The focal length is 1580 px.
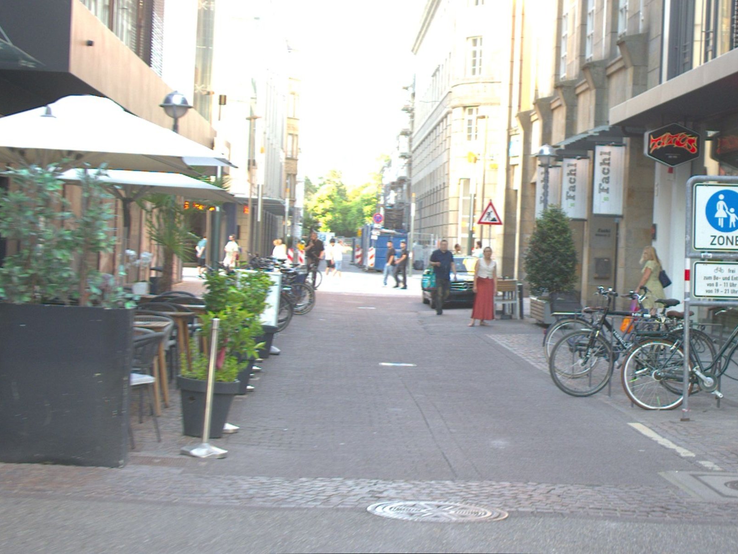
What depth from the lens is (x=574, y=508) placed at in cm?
940

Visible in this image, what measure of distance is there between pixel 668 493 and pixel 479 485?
1.22 metres

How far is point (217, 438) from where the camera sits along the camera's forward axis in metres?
11.7

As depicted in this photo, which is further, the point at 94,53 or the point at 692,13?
the point at 692,13

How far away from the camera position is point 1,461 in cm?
996

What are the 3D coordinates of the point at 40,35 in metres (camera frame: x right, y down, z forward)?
(-4.35, -3.18, 21.04)

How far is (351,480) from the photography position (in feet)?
34.2

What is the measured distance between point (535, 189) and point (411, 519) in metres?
43.6

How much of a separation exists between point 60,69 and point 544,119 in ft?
106

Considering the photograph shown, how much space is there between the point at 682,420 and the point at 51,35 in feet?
34.7

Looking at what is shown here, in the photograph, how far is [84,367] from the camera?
32.7 ft

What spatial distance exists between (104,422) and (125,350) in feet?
1.59

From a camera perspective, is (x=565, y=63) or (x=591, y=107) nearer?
(x=591, y=107)

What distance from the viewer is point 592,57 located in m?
42.3

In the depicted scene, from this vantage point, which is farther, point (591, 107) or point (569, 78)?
point (569, 78)

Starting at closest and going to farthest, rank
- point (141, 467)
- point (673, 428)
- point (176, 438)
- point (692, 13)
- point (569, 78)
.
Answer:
point (141, 467)
point (176, 438)
point (673, 428)
point (692, 13)
point (569, 78)

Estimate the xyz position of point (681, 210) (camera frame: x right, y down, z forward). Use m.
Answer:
(5.91, -1.25, 29.75)

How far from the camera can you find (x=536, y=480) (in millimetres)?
10710

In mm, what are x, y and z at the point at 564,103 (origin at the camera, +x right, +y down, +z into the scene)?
(5822, -5130, 46921)

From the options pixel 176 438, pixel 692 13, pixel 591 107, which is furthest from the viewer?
pixel 591 107

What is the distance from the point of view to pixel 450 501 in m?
9.44

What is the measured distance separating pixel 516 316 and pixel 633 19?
8095 millimetres

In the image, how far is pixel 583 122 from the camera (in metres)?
42.2
